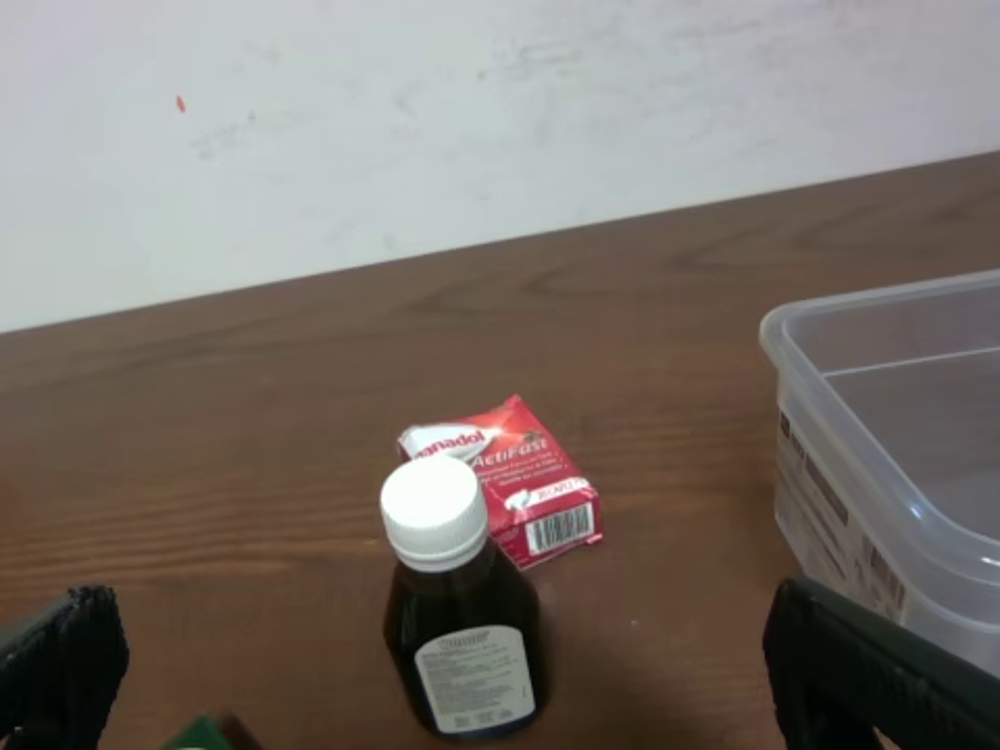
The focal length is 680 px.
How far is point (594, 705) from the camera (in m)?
0.247
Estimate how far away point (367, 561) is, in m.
0.326
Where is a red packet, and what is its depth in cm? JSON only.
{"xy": [544, 519], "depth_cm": 29.2}
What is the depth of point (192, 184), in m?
0.580
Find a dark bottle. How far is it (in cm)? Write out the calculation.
Pixel: (461, 613)
Endpoints: (388, 605), (531, 589)
Apparent size = sqrt((531 - 388)^2 + (605 - 589)^2) = 144 px
True size: about 4.7 cm
Distance from the camera = focal length * true size / apparent size = 680 * 4.7 / 144 = 22.2 cm
